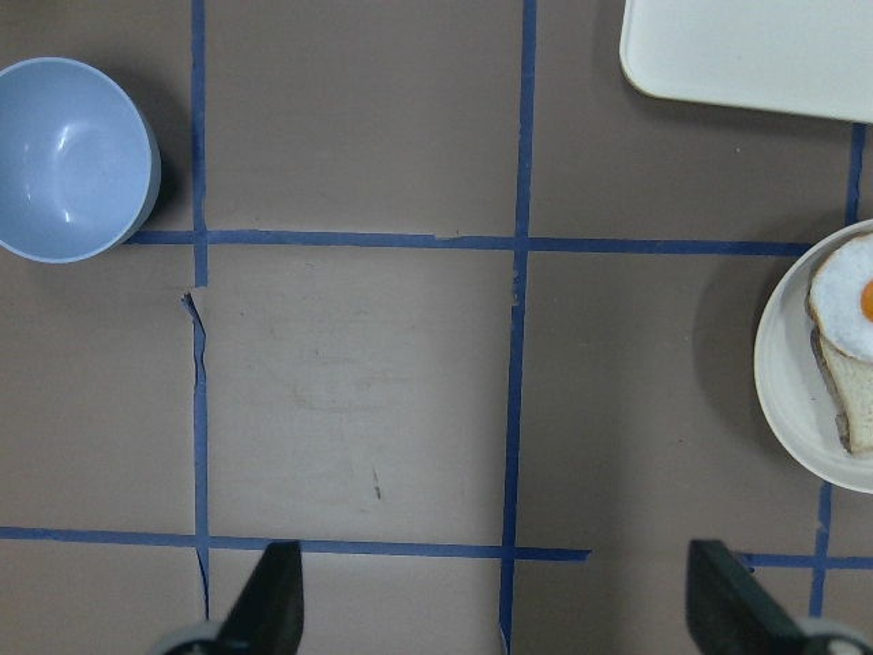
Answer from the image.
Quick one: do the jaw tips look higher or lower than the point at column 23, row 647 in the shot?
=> higher
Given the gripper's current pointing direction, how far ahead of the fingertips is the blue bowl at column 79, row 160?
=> 31.8 centimeters
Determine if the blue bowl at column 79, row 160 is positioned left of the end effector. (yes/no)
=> yes
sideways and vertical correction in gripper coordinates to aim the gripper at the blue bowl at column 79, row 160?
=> 27.9 centimeters to the left, then 14.6 centimeters up
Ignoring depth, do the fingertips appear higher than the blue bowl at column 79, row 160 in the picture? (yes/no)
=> no
